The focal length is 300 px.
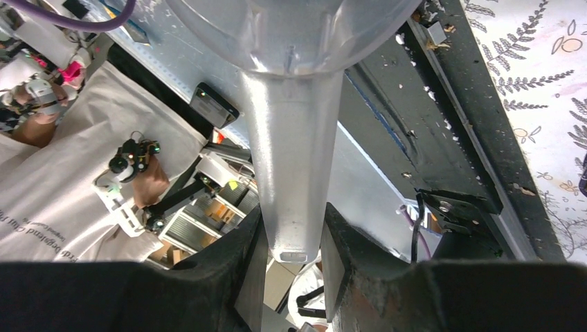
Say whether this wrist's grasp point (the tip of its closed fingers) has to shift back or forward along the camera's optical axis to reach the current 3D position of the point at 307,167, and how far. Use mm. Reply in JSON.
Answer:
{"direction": "back", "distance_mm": 61}

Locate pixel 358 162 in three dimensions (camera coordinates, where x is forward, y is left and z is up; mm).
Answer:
(397, -82, 10)

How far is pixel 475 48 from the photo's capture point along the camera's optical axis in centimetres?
18.5

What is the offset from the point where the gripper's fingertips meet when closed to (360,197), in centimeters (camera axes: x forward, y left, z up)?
(37.8, -11.5, -3.1)

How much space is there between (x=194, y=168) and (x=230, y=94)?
1.922 feet

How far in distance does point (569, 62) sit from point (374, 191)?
1.063ft

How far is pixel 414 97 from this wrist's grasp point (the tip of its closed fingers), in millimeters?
141

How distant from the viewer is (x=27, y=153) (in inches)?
32.43

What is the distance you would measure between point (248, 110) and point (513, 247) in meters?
0.40

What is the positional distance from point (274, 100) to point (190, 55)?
1.282 feet

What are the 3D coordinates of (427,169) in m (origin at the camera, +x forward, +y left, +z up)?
(0.308, -0.135, 0.000)

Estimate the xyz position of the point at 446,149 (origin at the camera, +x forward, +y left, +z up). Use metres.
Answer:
(0.262, -0.132, 0.017)

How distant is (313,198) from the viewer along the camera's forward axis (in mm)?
100

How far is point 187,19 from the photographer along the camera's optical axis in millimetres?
60

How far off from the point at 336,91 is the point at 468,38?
0.16 m

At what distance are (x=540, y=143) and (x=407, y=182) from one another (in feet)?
0.54

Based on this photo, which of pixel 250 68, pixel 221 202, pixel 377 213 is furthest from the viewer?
pixel 221 202

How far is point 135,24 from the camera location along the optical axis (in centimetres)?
42.4

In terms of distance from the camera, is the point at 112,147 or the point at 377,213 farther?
the point at 112,147

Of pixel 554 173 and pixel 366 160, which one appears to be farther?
pixel 366 160

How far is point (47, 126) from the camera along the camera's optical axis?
81.7cm

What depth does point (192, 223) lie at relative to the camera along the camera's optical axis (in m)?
3.67

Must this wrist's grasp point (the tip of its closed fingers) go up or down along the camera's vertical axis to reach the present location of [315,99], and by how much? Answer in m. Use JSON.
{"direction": "up", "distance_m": 0.035}

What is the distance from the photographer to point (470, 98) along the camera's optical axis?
0.22 meters

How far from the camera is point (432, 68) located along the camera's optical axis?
210 millimetres

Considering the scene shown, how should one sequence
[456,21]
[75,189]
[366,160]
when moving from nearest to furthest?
1. [456,21]
2. [366,160]
3. [75,189]

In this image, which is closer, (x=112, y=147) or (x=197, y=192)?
(x=112, y=147)
